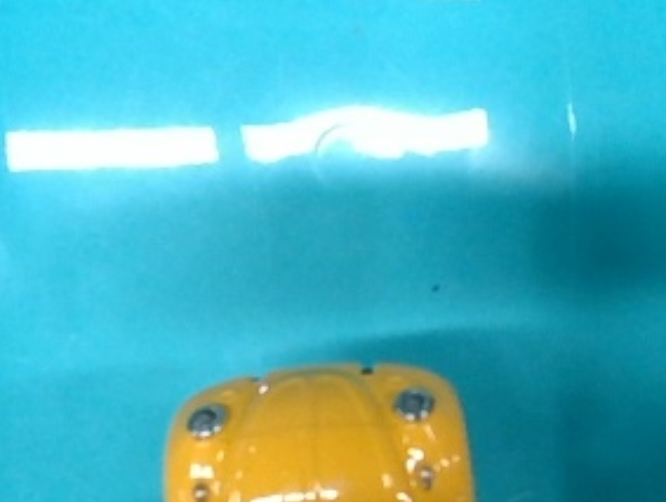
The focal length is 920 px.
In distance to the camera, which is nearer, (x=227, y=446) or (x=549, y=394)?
(x=227, y=446)

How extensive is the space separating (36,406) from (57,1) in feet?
0.304

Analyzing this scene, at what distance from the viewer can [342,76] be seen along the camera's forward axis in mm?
207

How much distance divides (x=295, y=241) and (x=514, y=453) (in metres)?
0.070

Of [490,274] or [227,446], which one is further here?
[490,274]

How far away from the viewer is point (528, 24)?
0.201 m

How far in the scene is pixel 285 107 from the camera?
208 millimetres

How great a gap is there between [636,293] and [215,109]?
10.3 cm

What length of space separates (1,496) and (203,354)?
2.40 inches

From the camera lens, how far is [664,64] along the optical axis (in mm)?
197

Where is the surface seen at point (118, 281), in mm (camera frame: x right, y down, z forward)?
(-49, 7, 215)

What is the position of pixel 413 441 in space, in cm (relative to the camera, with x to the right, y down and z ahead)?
(1.2, 2.9, 13.6)

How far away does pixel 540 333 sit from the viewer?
20.5 cm

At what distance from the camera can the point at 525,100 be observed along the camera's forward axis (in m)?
0.202

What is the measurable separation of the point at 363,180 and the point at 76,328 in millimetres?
75

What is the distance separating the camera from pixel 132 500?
0.218 m

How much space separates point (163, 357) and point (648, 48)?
12.9 cm

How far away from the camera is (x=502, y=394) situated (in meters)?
0.206

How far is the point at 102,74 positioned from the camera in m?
0.212

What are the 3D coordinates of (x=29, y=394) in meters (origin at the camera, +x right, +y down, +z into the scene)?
(-0.071, 0.034, 0.219)

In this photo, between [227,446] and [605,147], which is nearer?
[227,446]
